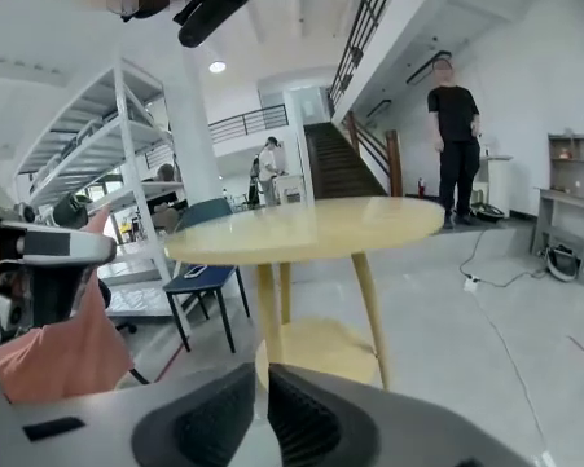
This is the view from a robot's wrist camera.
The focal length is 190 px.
I want the depth gap: how far behind pixel (x=148, y=193) is pixel (x=262, y=106)?
[1] 202.9 inches [2] 420.0 inches
[1] 202.9 inches
depth from camera for pixel (x=176, y=309)
[1] 37.2 inches [2] 61.2 inches [3] 22.6 inches
[1] 37.2 inches
Report the point-to-point distance between pixel (x=219, y=276) and pixel (x=275, y=317).
[1] 13.9 inches [2] 26.4 inches
[2] 26.4 inches
How far does the camera sit from pixel (x=250, y=330)?
[1] 44.1 inches [2] 77.3 inches [3] 135.5 inches
[1] 44.1 inches
Along the viewing direction, how far away is pixel (x=345, y=101)?
[1] 190.4 inches [2] 44.0 inches [3] 91.5 inches
[1] 190.4 inches
From where this photo was taken, how far away is pixel (x=275, y=317)?
[1] 14.6 inches [2] 30.9 inches [3] 65.7 inches
[1] 14.6 inches
How far off is pixel (x=219, y=276) from whoever took this picture?
[1] 37.1 inches [2] 19.4 inches [3] 71.2 inches
[1] 37.1 inches
